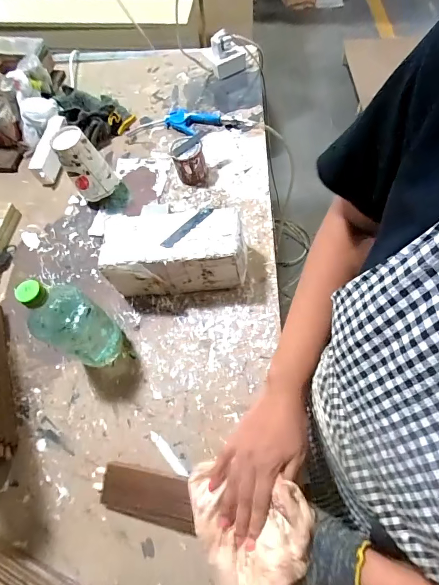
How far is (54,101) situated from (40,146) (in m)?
0.133

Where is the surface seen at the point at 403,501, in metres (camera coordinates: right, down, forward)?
(0.130, 0.146, 0.250)

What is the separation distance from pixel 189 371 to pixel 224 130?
22.62 inches

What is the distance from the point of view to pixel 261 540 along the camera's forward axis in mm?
378

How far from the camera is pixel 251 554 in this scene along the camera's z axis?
0.379 metres

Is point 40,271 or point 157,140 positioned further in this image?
point 157,140

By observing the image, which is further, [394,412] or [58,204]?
[58,204]

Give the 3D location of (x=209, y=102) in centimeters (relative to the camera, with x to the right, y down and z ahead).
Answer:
(-2.5, -49.2, 90.5)

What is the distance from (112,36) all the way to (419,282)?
5.404ft

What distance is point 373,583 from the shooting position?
327 millimetres

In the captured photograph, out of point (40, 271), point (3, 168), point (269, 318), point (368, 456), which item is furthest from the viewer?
point (3, 168)

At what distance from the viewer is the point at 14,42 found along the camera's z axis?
3.435 feet

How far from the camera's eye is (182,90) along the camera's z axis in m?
0.959

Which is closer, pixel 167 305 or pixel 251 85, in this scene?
pixel 167 305

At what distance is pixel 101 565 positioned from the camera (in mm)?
472

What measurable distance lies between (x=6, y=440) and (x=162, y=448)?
0.232m

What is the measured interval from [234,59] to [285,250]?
0.838 m

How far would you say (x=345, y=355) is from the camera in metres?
0.271

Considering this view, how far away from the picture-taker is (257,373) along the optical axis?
1.819 ft

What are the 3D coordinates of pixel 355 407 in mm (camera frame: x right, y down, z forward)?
(105, 88, 272)

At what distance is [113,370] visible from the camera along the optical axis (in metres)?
0.598

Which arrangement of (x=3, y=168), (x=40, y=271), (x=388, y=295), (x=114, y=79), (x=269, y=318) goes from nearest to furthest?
(x=388, y=295)
(x=269, y=318)
(x=40, y=271)
(x=3, y=168)
(x=114, y=79)

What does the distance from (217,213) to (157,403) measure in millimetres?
311
